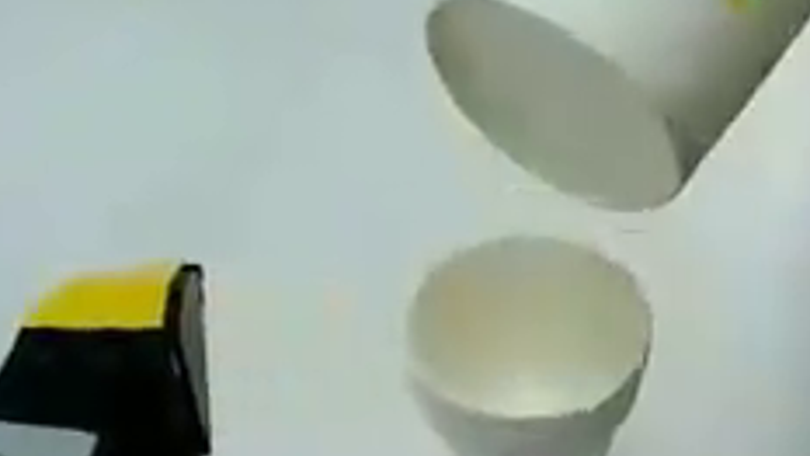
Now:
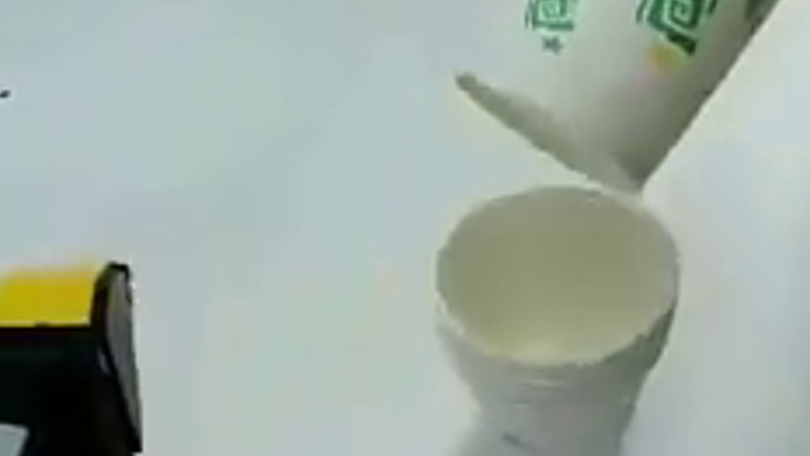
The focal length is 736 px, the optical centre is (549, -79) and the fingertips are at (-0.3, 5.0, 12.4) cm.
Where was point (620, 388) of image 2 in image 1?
[592, 437]
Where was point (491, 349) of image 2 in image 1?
[461, 401]
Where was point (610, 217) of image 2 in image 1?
[580, 267]
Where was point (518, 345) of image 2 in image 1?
[488, 397]
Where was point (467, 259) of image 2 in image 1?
[435, 310]
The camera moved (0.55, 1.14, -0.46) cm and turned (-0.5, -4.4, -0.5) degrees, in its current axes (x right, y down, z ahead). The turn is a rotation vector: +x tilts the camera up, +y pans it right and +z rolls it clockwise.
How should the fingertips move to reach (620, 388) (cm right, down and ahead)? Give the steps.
Match in image 1: (592, 437)
Lens distortion: too large to triangulate
Depth by eye ≈ 19.3 cm
Right of the camera ≈ 2.2 cm
Down from the camera ≈ 14.3 cm
Offset = (right, down, depth) - fingertips = (2.2, 14.3, 19.3) - (-0.3, 5.0, 12.4) = (2.5, 9.3, 6.9) cm
Between the fingers? no
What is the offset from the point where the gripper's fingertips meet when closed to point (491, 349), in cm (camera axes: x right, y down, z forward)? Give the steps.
Match in image 1: (461, 401)
Lens distortion: too large to triangulate
Depth by eye ≈ 18.3 cm
Right of the camera ≈ -1.6 cm
Down from the camera ≈ 12.1 cm
Offset = (right, down, depth) - fingertips = (-1.6, 12.1, 18.3) - (-0.3, 5.0, 12.4) = (-1.3, 7.1, 5.9) cm
Between the fingers? no
